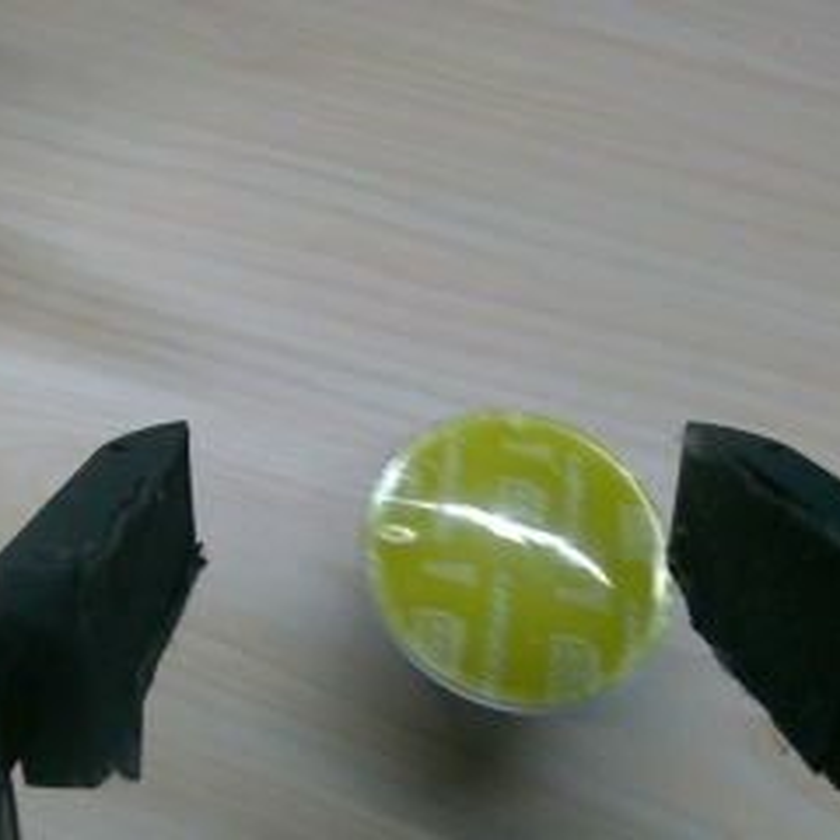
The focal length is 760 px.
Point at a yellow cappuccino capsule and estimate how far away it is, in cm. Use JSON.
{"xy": [512, 537], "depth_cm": 12.9}
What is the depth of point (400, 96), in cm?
24.6
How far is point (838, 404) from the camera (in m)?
0.190
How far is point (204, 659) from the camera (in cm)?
14.9
